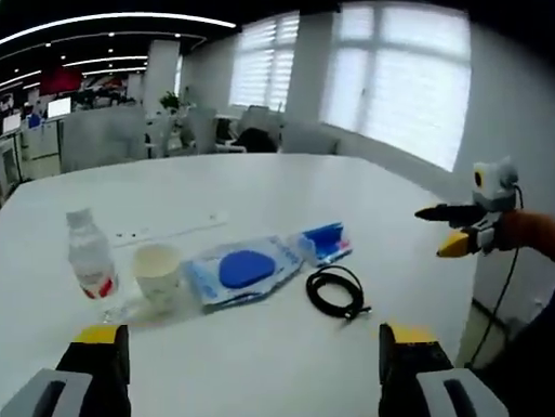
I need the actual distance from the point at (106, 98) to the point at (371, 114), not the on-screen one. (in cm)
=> 596.1
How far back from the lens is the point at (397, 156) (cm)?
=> 224.8
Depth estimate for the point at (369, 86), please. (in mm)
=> 2350
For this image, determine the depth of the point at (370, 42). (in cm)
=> 214.1
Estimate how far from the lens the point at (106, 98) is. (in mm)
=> 4140
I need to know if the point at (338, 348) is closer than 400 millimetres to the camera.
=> Yes
